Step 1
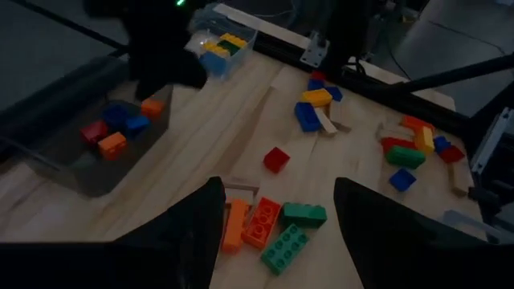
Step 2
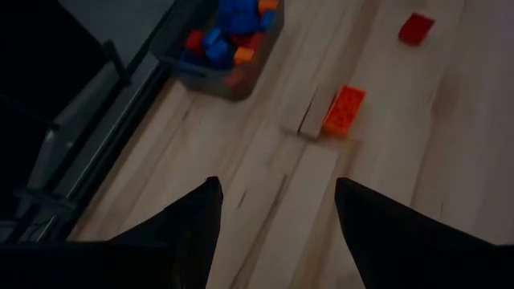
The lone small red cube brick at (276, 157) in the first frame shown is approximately 3.4 centimetres in width.
